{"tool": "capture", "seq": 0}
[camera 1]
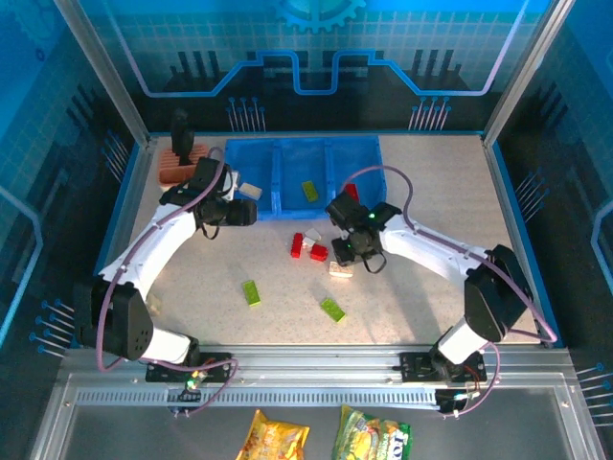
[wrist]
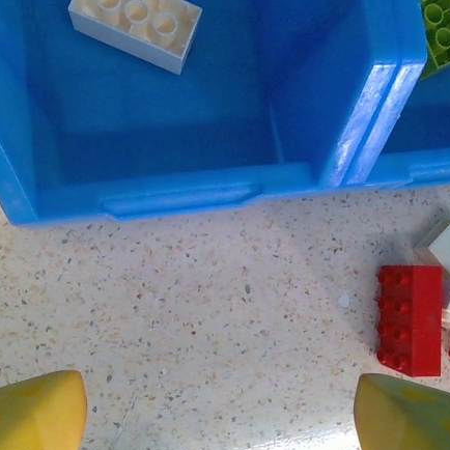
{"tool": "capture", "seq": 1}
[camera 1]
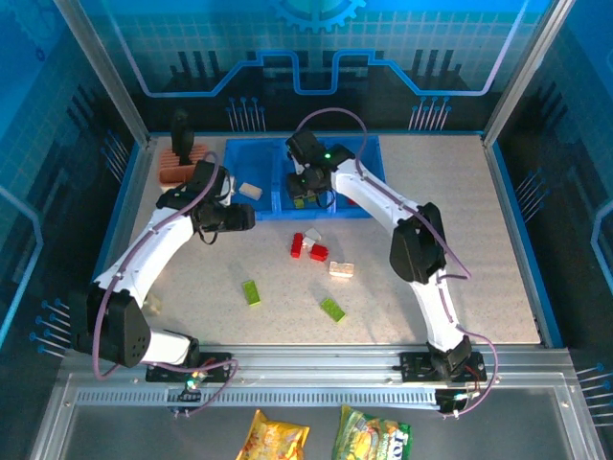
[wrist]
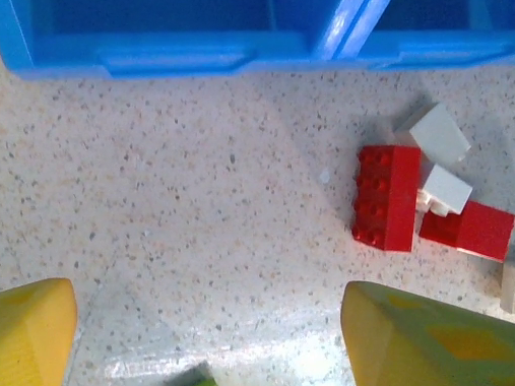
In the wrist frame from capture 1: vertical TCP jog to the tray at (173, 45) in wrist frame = up by 36 mm
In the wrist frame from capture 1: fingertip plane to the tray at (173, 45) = 117 mm
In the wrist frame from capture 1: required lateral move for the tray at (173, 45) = left
